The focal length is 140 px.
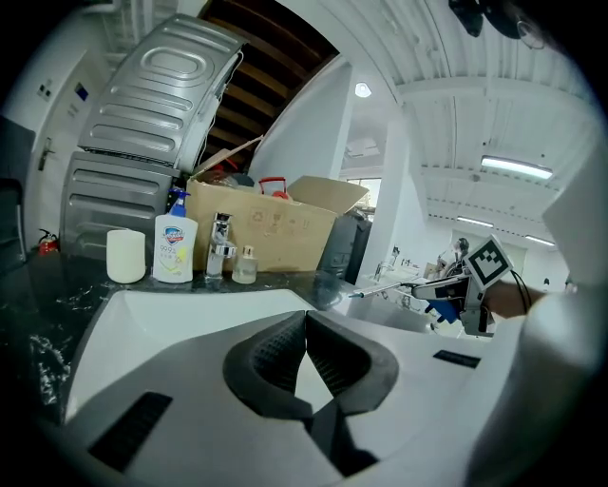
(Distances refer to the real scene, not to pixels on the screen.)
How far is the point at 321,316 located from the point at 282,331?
3.1 centimetres

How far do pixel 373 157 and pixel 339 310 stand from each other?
12.624 feet

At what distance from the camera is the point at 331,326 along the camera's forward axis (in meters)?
0.081

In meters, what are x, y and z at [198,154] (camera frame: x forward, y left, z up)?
(0.556, 0.534, 0.446)

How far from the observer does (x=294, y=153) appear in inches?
49.86

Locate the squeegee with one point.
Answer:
[383,287]

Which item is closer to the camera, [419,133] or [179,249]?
[179,249]

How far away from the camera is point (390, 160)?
148.1 cm

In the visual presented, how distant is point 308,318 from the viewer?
98 mm

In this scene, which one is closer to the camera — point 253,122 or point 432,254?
point 253,122

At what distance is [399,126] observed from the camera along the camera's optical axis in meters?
1.384

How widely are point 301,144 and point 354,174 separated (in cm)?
287.9

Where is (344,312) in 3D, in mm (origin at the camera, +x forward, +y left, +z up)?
(364, -108, -189)

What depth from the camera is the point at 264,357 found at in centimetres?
6.2

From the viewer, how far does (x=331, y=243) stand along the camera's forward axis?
126.6cm

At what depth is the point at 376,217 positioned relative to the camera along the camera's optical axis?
1584mm

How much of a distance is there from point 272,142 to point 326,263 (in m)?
1.735

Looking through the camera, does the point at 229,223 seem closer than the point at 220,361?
No
